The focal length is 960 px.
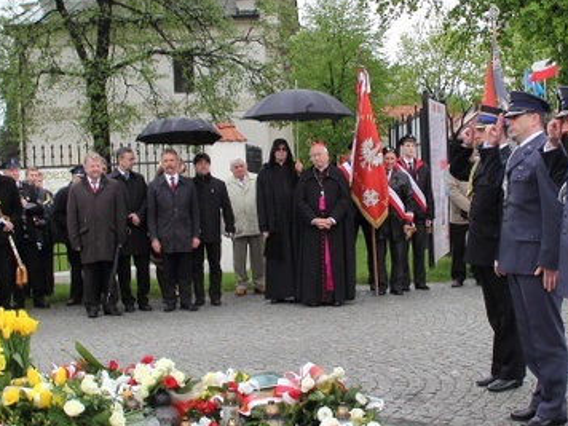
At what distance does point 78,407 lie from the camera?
5091 millimetres

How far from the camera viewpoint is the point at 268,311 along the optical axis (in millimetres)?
12331

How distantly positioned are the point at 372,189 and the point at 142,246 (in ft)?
10.7

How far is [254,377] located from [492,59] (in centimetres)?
721

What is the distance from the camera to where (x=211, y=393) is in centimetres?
636

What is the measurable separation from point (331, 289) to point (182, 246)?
2068 mm

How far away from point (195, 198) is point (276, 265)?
1433 mm

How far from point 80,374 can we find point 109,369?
1.71 ft

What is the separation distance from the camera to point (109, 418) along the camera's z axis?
17.2 feet

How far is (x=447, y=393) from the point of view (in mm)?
7292

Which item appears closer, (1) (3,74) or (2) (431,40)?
(1) (3,74)

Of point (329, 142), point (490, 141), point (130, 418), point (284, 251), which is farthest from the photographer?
point (329, 142)

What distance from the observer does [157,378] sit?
6145mm

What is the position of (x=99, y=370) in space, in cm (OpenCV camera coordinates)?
(-119, 102, 629)

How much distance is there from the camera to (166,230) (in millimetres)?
12928

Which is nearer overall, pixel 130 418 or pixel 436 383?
pixel 130 418

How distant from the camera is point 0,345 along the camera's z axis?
5.89 meters

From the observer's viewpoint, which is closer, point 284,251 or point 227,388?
point 227,388

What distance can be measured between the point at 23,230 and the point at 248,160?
21.4 feet

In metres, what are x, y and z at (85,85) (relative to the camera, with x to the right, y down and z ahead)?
(-4.54, -2.92, 22.37)

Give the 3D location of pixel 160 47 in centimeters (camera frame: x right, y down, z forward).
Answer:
(-301, -406, 2377)

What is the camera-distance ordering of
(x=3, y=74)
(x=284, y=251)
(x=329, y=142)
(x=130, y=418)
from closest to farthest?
(x=130, y=418), (x=284, y=251), (x=3, y=74), (x=329, y=142)

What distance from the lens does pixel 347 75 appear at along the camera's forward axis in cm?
4261
